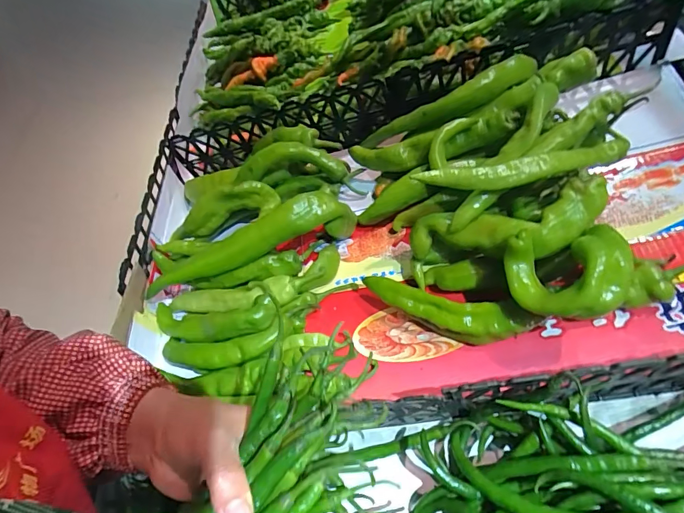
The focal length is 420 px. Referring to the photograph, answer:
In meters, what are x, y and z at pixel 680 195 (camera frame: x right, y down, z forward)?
(0.398, -0.072, 0.491)

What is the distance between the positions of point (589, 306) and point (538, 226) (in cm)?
10.1

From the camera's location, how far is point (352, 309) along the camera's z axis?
551 millimetres

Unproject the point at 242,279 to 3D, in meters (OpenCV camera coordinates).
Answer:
(-0.134, 0.031, 0.564)

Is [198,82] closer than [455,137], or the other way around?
[455,137]

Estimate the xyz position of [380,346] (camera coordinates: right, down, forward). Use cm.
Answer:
(4.7, 11.0, 50.9)

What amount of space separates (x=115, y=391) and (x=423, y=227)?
1.152 ft

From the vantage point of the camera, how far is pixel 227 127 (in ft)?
2.234

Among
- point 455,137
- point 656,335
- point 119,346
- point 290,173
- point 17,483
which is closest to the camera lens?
point 17,483

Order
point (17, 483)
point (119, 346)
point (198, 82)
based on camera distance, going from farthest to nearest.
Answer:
point (198, 82), point (119, 346), point (17, 483)

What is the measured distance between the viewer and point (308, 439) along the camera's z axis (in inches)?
9.49

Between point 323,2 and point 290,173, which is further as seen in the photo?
point 323,2

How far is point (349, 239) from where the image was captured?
59.9 cm

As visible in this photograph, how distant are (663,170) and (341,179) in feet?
1.346

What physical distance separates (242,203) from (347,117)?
0.219 metres

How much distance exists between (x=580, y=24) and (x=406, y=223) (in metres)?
0.364

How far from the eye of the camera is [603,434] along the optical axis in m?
0.343

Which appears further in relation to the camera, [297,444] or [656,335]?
[656,335]

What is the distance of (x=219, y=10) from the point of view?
1.028 meters

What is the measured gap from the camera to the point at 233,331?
502 mm

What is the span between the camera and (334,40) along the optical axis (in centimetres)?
88.6

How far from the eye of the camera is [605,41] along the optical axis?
1.939 feet

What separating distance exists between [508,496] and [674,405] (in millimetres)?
180
